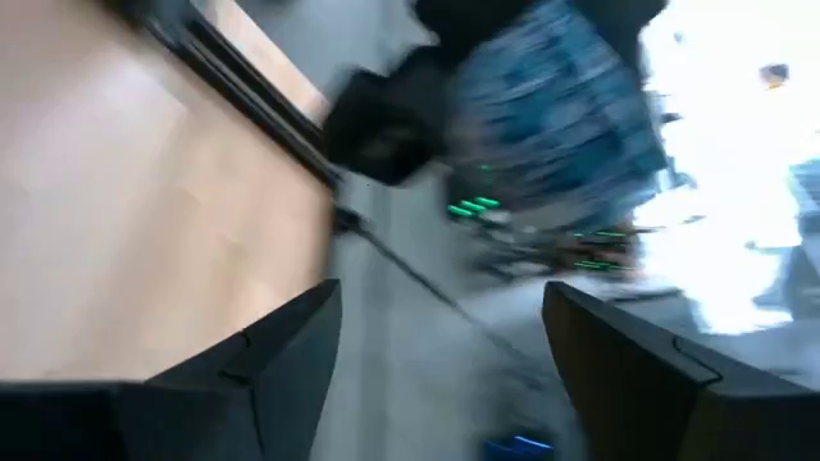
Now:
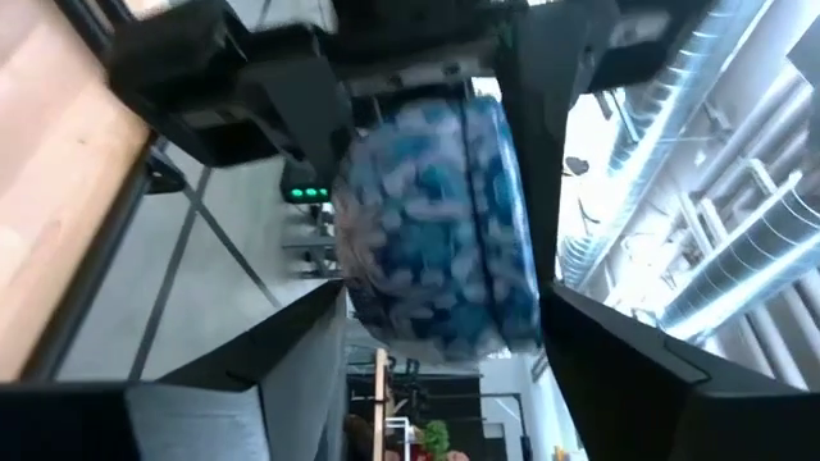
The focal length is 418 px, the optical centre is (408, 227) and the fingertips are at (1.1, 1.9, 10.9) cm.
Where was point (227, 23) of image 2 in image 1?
[370, 81]
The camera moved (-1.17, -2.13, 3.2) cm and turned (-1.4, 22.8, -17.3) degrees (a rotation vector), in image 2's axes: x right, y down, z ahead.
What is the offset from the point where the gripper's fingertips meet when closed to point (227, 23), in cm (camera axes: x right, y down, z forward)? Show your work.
Same point in image 1: (370, 81)
Lens distortion: small, but the parallax is too slight for a reliable depth
Depth by eye ≈ 12.3 cm
Right of the camera = (x - centre x) * depth / focal length = (227 - 408) * 12.3 / 418 = -5.3 cm
Down from the camera = (y - centre y) * depth / focal length = (23 - 227) * 12.3 / 418 = -6.0 cm
From the fingertips = (right, down, depth) - fingertips = (-5.3, -6.0, 12.3) - (1.1, 1.9, 10.9) = (-6.4, -7.9, 1.4) cm
Would the fingertips close on that exact spot? no
